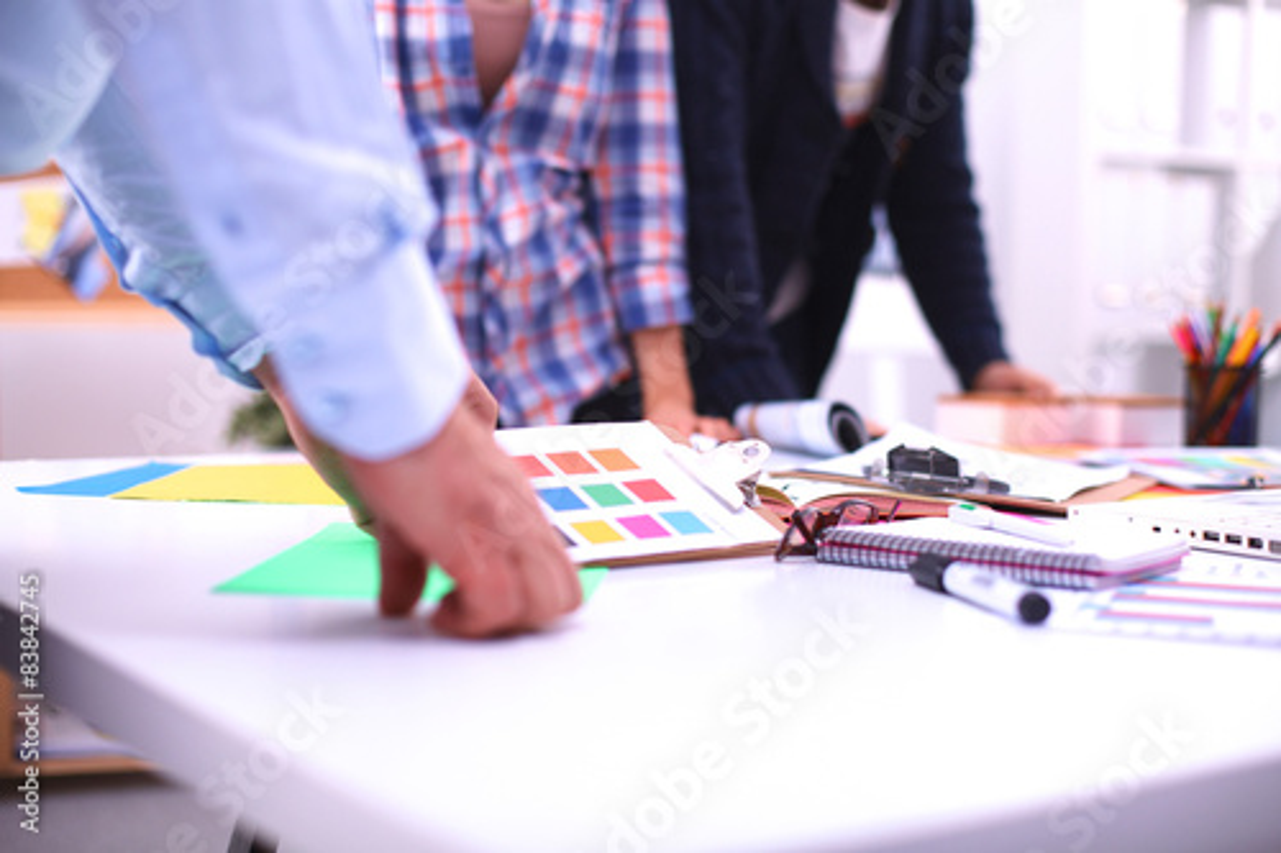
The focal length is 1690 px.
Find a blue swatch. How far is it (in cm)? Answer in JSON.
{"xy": [108, 480], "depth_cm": 129.1}
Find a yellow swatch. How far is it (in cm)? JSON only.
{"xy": [242, 485], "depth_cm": 126.7}
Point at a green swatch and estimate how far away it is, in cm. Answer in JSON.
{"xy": [347, 569], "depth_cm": 86.9}
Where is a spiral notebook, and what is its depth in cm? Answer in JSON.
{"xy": [1010, 552], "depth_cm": 90.2}
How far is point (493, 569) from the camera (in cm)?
77.0
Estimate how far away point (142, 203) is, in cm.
89.2
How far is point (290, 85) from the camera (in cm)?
73.7
